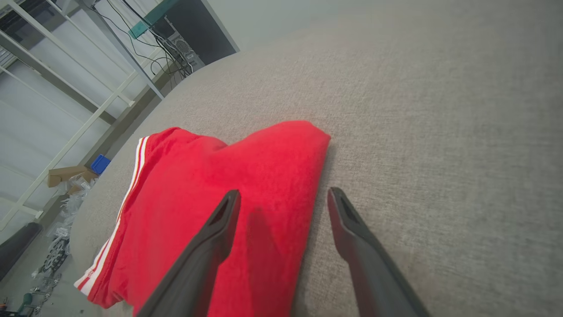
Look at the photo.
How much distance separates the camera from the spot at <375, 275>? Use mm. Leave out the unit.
66
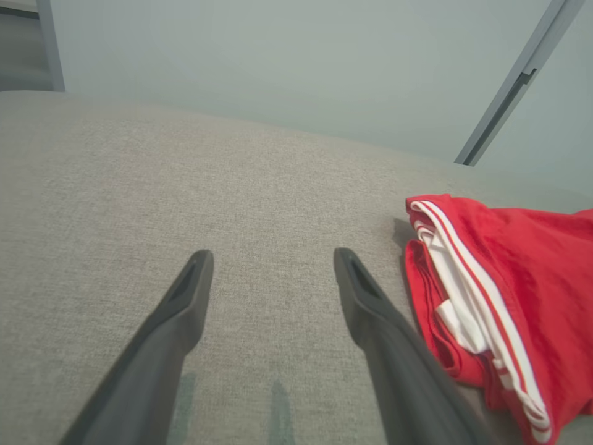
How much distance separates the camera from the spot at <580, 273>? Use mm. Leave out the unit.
202
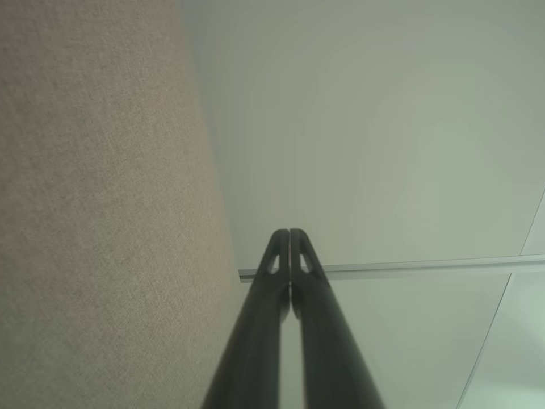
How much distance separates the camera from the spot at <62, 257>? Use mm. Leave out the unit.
167
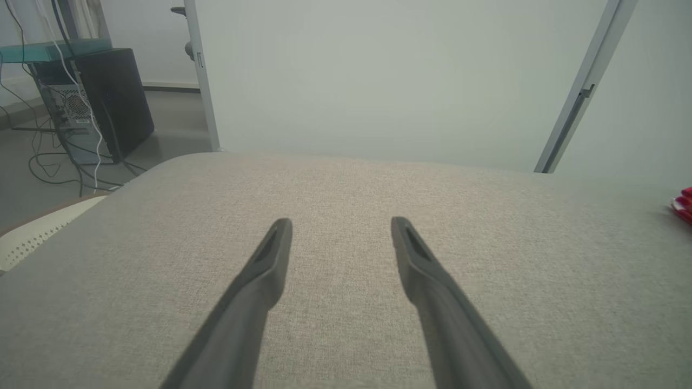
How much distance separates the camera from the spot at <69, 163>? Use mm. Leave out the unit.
1171
